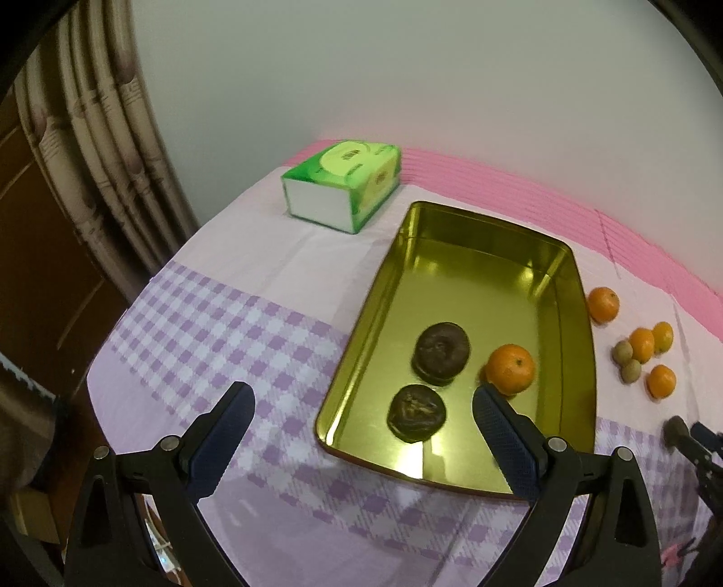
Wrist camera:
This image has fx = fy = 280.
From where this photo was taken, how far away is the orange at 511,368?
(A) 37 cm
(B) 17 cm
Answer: B
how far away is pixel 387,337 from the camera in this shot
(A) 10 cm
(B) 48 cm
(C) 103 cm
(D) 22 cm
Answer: D
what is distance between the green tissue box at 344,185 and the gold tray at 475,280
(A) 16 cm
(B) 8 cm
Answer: A
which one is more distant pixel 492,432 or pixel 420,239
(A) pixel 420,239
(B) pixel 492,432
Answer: A
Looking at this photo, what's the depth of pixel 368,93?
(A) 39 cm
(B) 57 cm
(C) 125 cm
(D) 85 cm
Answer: A
